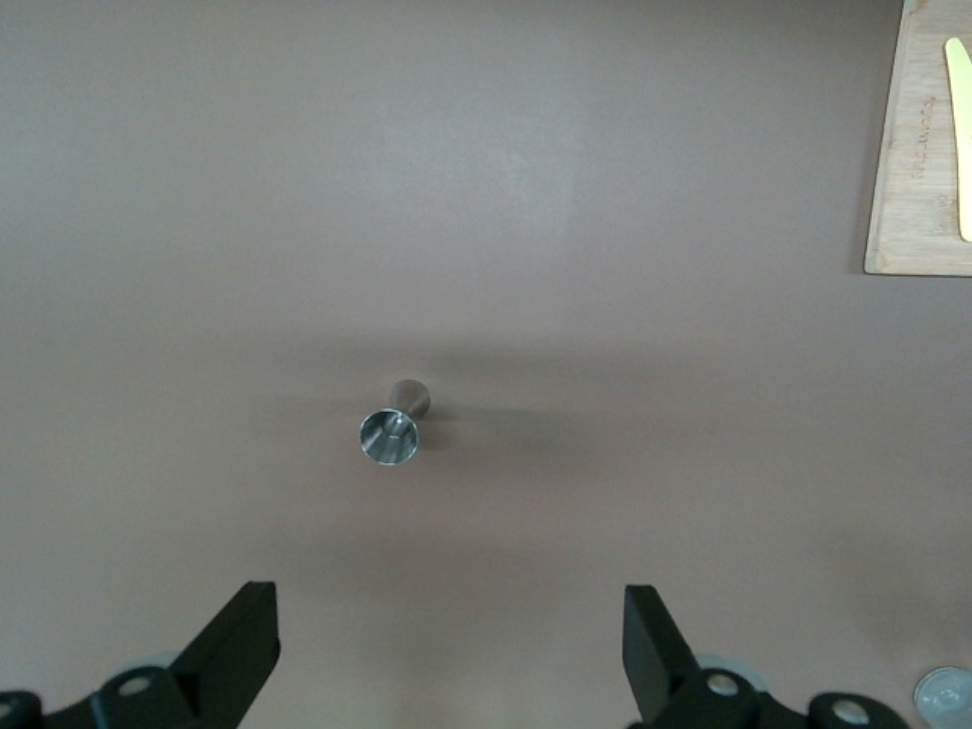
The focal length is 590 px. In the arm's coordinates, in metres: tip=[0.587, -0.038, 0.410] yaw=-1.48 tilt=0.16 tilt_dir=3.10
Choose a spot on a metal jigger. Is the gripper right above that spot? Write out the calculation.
Metal jigger: pixel (389, 432)
Where the gripper would land: (489, 331)
Offset right in the image ~ -0.080 m
Offset up in the image ~ -0.064 m
Image right, in the arm's axes = (cos(yaw), sin(yaw)) = (cos(-1.48), sin(-1.48)) = (0.091, -0.996)
Image up, in the arm's axes = (-sin(yaw), cos(yaw)) = (0.996, 0.091)
Move = offset right * image right + offset up * image up = -0.080 * (0.091, -0.996) + (-0.064) * (0.996, 0.091) = (-0.071, 0.074) m
New position = tip + move = (0.587, -0.038) + (-0.071, 0.074) = (0.516, 0.036) m
Distance to move = sqrt((-0.071)**2 + 0.074**2) = 0.103 m
Lined up (within 0.02 m)? 0.103 >= 0.02, so no
